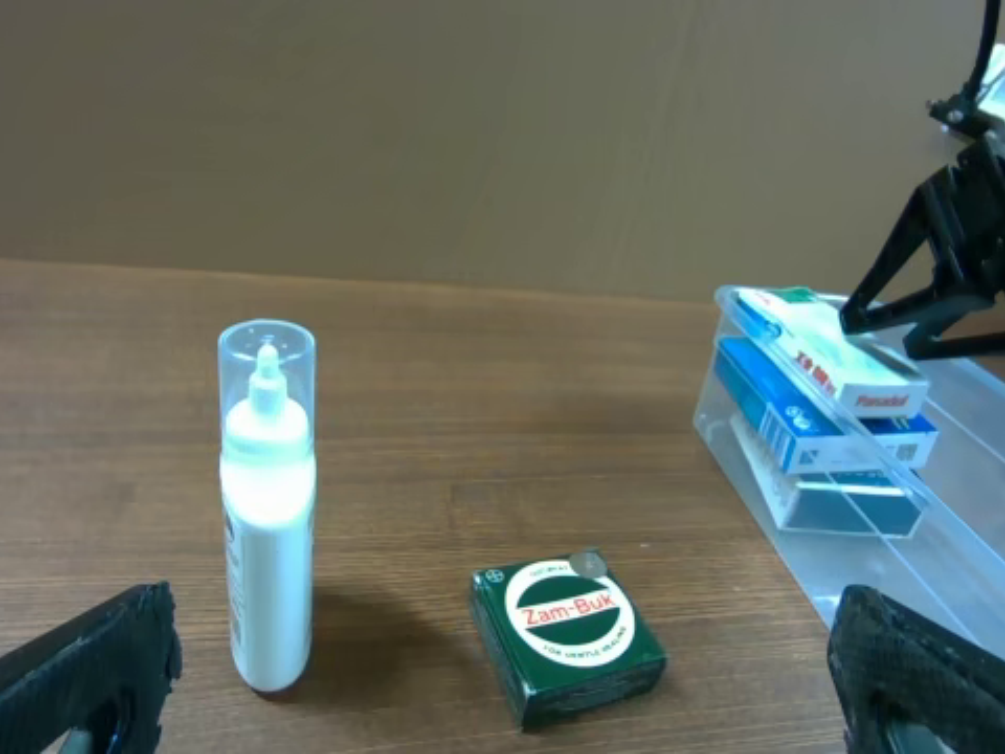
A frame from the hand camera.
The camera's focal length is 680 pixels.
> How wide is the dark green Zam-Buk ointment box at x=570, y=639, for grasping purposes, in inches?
My estimate is 2.6 inches.
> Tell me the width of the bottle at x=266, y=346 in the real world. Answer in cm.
Somewhere near 2.7 centimeters.
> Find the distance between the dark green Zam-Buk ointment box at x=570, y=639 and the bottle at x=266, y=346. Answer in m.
About 0.166 meters.
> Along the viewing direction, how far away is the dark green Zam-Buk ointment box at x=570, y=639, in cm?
Roughly 27.4 centimeters from the viewpoint.
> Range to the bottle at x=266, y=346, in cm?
20.5 centimeters or so.
